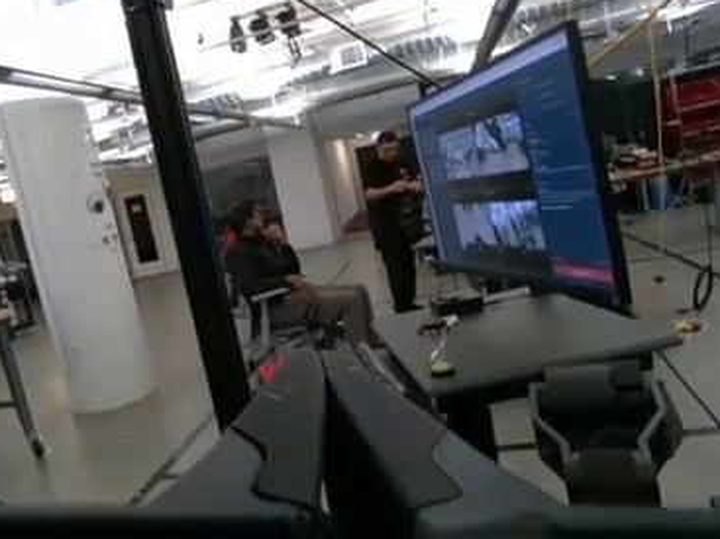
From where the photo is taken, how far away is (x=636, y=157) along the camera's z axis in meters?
6.155

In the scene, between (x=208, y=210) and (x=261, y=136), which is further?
(x=261, y=136)

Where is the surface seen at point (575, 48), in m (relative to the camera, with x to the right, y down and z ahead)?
(0.308, -0.323, 0.983)

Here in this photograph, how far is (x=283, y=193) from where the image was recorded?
17.990 ft

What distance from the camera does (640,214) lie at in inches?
255.71

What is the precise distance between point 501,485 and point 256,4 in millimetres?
5347

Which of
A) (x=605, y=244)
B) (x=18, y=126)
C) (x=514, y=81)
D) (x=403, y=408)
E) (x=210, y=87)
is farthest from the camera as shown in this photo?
(x=210, y=87)

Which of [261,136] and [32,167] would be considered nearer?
[32,167]

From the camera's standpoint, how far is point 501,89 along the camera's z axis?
1207 millimetres

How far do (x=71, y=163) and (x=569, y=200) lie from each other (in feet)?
12.647

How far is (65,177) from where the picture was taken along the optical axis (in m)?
4.101

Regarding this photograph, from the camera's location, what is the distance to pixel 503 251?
1.354 meters

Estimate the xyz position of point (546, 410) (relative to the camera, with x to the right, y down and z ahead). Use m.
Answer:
(0.130, 0.101, 0.481)

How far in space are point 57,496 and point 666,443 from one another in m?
3.440

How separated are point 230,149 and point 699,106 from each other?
4.160 metres

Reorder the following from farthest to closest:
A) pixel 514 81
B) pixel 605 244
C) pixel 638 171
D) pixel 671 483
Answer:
pixel 638 171 > pixel 671 483 > pixel 514 81 > pixel 605 244

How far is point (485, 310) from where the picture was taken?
167.3 centimetres

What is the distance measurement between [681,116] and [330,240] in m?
3.328

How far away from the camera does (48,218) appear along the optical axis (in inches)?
159.60

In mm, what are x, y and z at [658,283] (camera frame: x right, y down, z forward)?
(2358, 111, 5548)

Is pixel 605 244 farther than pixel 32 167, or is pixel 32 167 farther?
pixel 32 167

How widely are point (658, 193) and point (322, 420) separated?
6819 mm

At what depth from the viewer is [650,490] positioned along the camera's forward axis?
410 mm
